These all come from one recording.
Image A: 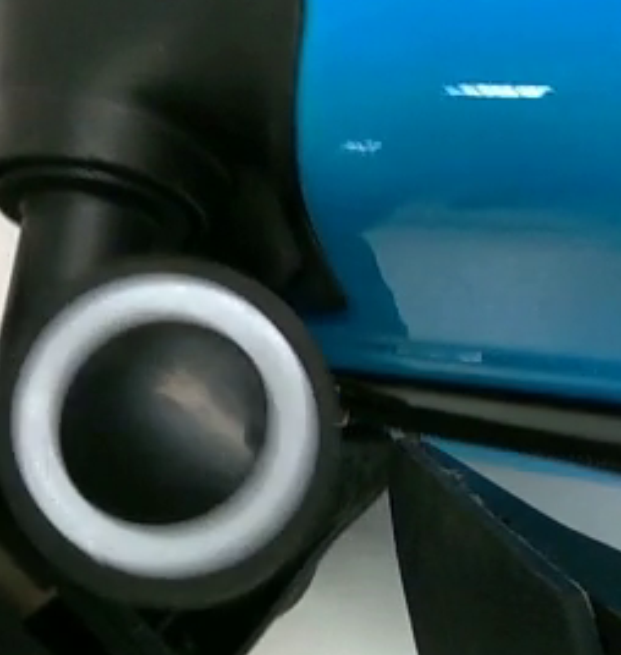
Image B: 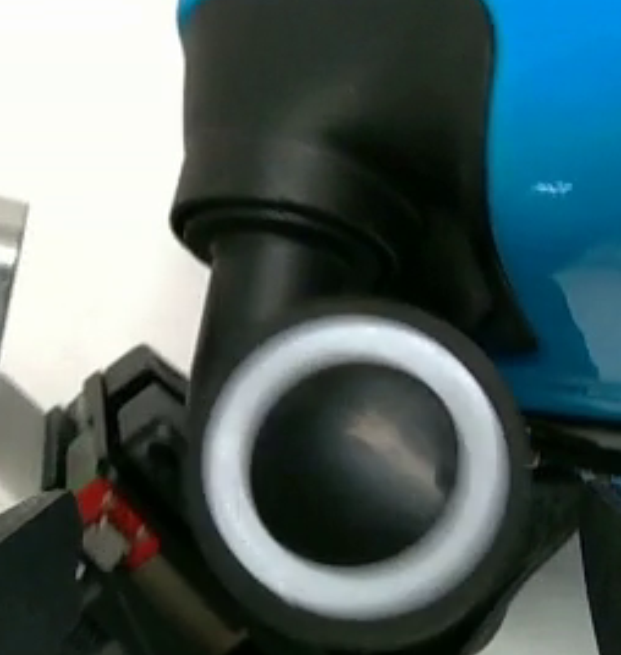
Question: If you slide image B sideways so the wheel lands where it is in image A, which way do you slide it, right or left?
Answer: Left.

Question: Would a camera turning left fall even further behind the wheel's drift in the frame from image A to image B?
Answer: Yes.

